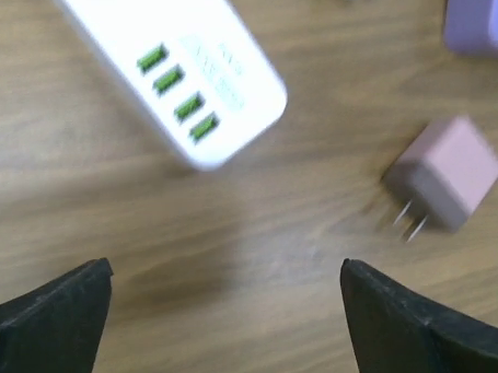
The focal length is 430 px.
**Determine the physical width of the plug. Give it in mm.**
52

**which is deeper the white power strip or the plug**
plug

